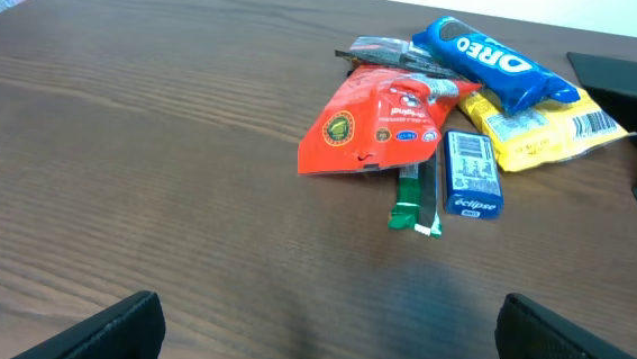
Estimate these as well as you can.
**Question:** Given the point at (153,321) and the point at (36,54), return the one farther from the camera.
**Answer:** point at (36,54)

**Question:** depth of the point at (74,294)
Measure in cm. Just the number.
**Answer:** 22.7

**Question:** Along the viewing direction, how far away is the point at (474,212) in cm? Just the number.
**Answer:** 27.2

